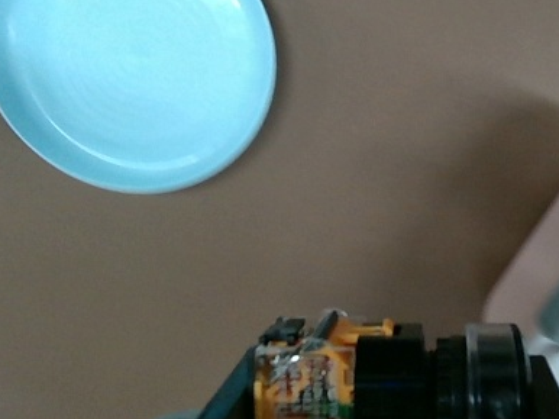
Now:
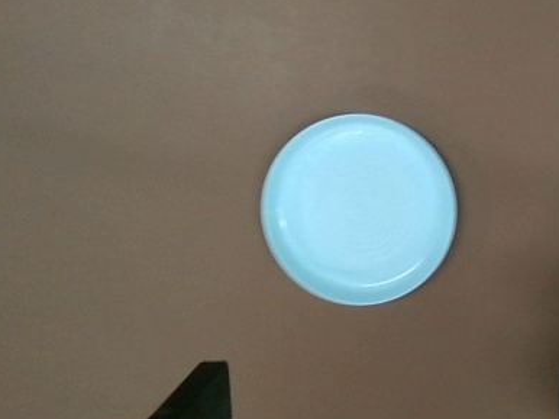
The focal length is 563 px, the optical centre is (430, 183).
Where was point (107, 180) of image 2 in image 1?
out of view
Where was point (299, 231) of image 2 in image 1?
[40, 73]
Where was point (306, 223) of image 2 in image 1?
[52, 64]
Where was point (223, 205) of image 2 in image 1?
out of view
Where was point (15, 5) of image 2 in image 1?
out of view
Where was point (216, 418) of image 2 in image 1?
on the gripper
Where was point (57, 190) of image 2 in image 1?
out of view
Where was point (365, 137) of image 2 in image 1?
out of view
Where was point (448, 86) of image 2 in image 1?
out of view
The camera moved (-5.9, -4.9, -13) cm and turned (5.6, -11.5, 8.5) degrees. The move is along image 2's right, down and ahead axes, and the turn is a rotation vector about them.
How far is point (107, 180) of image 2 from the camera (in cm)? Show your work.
Same point in image 1: out of view, so can't triangulate
Depth by eye ≈ 56.2 cm
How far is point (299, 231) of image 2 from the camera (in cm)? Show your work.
Same point in image 1: (40, 73)
Lens distortion: small
With the camera's turn undone = (40, 73) rotated by (-5.6, 11.5, -8.5) degrees = (184, 182)
Disparity in x = 184 − 299 = -115 px
Pixels from centre = 184 − 430 = -246 px
Depth = (focal length × move right − pixels from centre × move ahead) ÷ disparity = (563 × (-5.9) − (-246) × (-13)) ÷ (-115) = (-3321.7 − 3198) ÷ (-115) = -6519.7 ÷ (-115) = 56.7 cm
